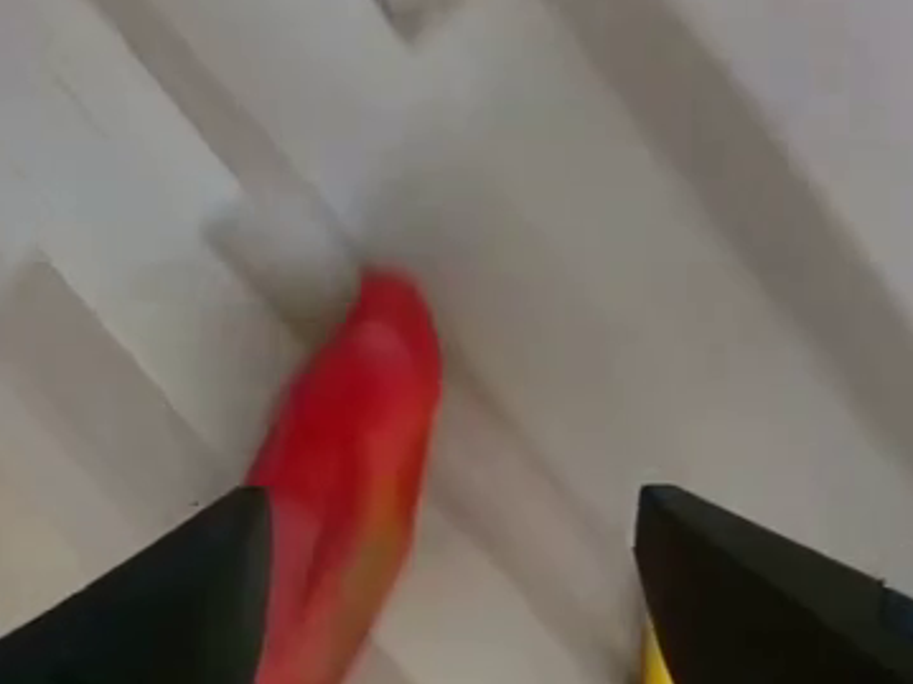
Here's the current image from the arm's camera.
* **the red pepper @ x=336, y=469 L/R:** Left
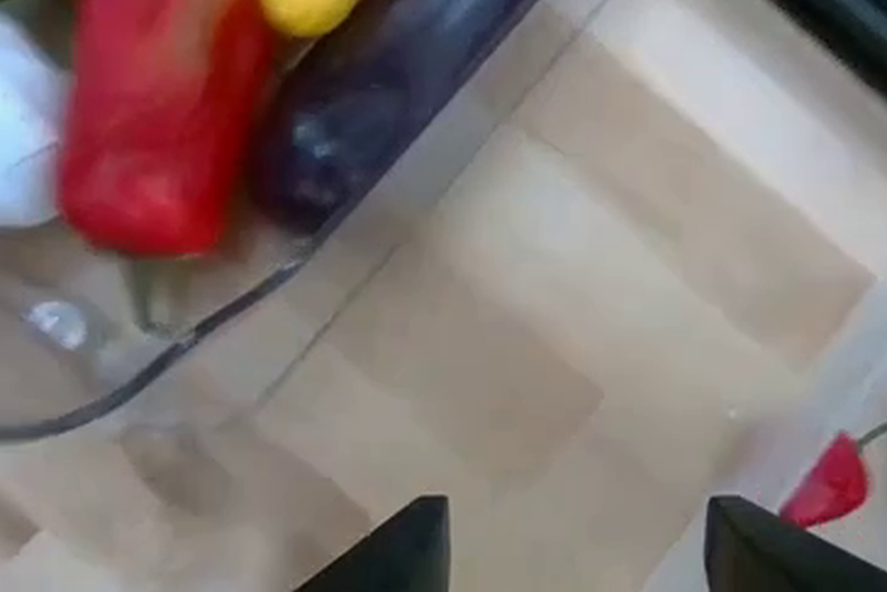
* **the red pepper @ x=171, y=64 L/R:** Left
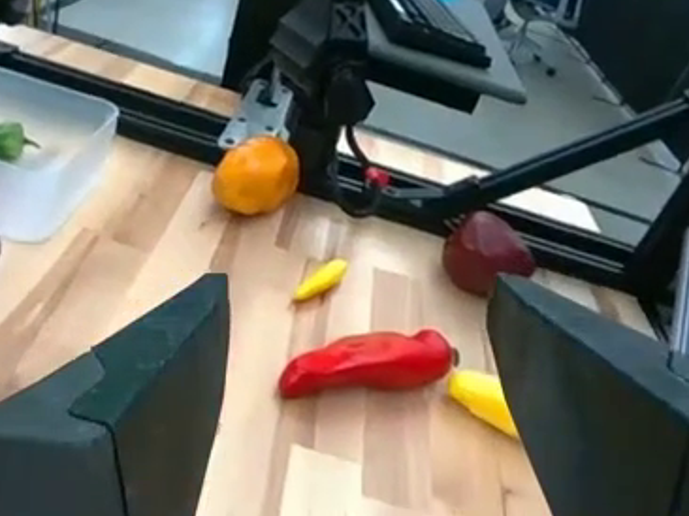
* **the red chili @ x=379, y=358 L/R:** Right
